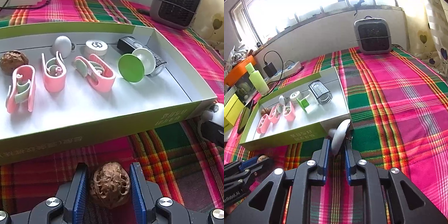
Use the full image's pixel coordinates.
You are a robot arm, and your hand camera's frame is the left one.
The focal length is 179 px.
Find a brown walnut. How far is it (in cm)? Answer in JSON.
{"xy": [110, 184], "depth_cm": 10.3}
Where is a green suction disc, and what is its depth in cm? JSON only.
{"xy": [131, 68], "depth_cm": 18.7}
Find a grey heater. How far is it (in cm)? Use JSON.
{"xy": [176, 1], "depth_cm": 32.6}
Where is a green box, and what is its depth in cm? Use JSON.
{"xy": [62, 140], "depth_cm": 11.6}
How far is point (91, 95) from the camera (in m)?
0.17
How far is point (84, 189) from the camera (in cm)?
10.3
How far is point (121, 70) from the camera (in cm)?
19.5
